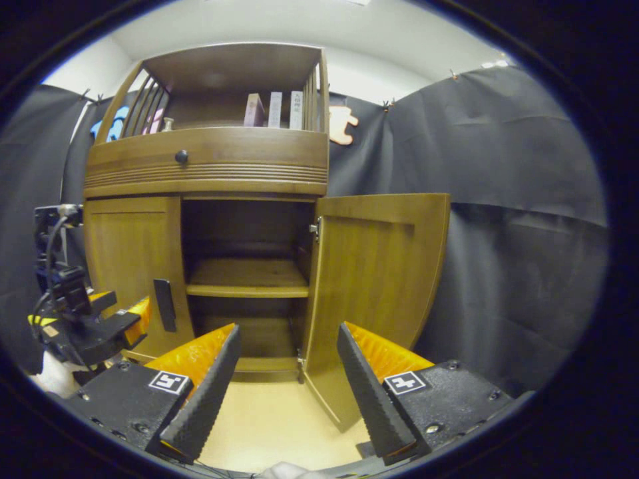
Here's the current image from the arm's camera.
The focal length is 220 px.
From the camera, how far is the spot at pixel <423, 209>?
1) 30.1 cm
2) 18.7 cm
2
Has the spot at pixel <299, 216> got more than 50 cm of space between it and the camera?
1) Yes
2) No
1
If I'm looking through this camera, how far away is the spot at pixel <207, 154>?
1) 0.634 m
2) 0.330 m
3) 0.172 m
2
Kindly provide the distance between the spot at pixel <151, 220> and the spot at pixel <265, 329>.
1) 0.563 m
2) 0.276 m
1
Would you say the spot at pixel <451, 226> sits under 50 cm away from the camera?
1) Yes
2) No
2
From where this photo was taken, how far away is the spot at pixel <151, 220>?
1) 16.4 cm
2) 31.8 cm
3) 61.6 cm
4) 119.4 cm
2
